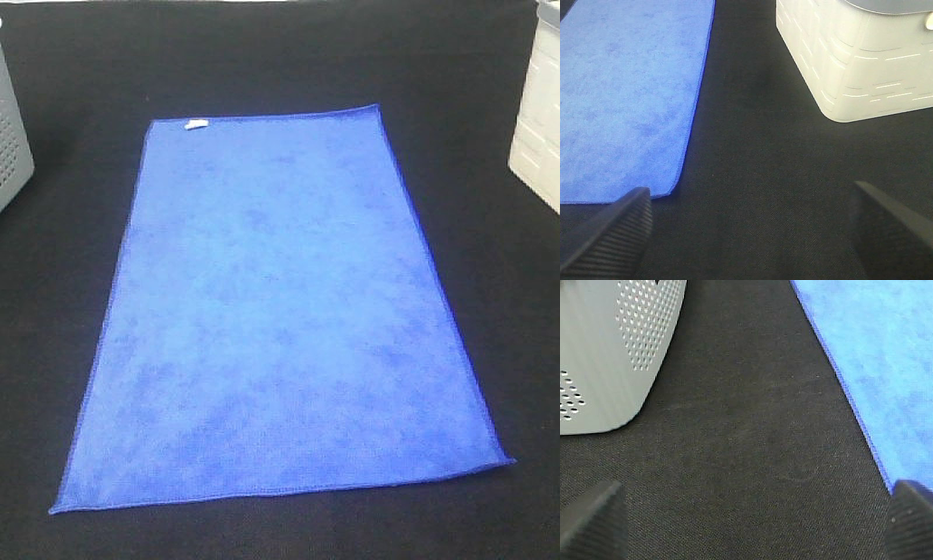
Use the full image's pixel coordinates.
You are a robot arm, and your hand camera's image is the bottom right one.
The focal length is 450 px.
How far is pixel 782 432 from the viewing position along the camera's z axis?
0.439m

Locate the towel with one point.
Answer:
(930,334)

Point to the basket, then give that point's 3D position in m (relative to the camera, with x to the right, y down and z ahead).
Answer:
[578,352], at (-0.135, -0.055, 0.363)

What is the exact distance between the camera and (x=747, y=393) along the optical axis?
0.472 m

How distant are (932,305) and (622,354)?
37.8 cm

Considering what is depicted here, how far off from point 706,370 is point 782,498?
0.583 ft

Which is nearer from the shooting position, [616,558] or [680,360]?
[616,558]

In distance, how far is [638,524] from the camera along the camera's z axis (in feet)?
1.273

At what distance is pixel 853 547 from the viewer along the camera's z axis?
36.4 cm

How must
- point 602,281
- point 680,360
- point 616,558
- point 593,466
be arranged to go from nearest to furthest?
1. point 616,558
2. point 602,281
3. point 593,466
4. point 680,360

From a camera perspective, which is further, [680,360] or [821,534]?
[680,360]

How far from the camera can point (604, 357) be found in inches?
15.08

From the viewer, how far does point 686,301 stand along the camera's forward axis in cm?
57.6

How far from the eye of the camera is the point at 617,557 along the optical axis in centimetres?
11.6

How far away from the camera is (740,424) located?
0.447m

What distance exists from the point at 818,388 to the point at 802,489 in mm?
121

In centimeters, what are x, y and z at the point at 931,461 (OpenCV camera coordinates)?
(16.9, 3.8, 40.9)

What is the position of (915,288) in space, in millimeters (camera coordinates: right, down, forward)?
(218, -168, 563)
